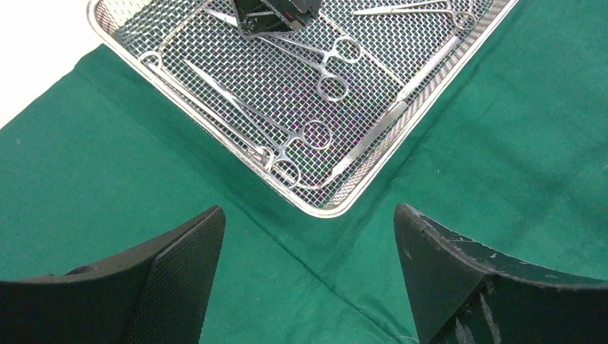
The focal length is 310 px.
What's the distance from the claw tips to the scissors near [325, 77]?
19.8 cm.
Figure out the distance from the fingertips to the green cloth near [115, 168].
21.6 cm.
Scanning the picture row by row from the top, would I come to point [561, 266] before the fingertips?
No.
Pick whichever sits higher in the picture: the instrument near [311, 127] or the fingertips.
The instrument near [311, 127].
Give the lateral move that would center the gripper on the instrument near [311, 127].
Right 0.2 cm.
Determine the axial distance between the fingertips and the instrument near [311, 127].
14.5 cm.
